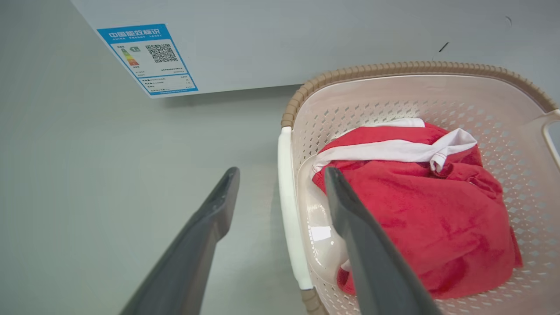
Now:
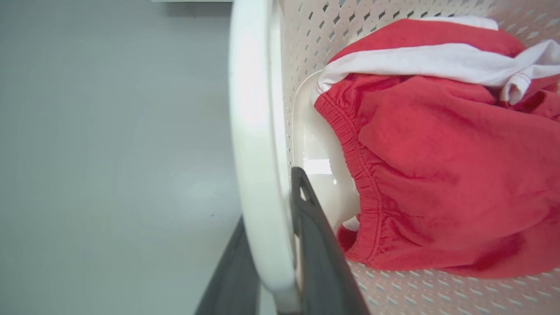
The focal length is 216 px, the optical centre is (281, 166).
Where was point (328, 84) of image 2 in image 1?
[320, 167]
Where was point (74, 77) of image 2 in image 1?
[145, 170]
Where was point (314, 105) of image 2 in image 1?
[311, 180]
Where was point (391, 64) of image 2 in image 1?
[357, 153]
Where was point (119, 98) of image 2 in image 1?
[176, 182]
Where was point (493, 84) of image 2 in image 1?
[423, 161]
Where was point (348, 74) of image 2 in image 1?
[331, 160]
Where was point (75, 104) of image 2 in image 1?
[145, 188]
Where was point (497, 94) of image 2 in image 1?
[427, 166]
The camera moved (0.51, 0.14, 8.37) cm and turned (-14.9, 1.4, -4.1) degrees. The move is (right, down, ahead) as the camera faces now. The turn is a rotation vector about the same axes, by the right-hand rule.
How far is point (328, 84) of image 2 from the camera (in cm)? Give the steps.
Same point in image 1: (320, 167)
Lens distortion: small
With the camera's turn undone = (320, 167) rotated by (14.9, -1.4, 4.1) degrees = (318, 112)
Parallax in y = 112 - 84 = 28 px
Pixels from centre = 112 - 166 = -54 px
Depth = (focal length · move down - pixels from centre · move ahead) / parallax = (216 · 0.14 - (-54) · 8.37) / 28 = (30.24 - (-451.98)) / 28 = 482.22 / 28 = 17.2 cm
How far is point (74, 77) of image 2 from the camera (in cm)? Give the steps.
Same point in image 1: (145, 170)
Lens distortion: too large to triangulate
Depth ≈ 19.5 cm
